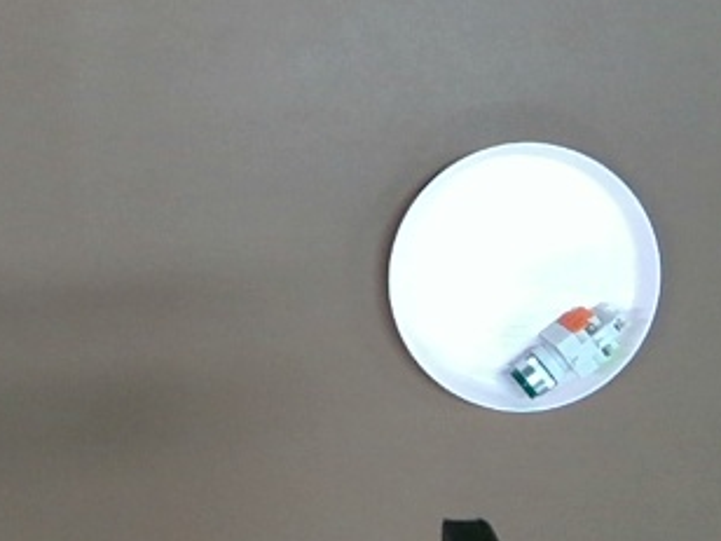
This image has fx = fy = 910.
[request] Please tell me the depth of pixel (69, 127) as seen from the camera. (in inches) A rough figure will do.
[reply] Its depth is about 24 inches.
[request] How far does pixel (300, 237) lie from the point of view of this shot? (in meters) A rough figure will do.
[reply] 0.63 meters.
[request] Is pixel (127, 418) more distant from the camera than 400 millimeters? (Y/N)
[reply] Y
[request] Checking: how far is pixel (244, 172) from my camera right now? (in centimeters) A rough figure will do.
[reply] Approximately 62 centimeters.
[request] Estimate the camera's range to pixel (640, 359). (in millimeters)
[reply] That's 675 millimeters.
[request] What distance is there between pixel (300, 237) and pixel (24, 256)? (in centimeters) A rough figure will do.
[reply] Somewhere around 19 centimeters.
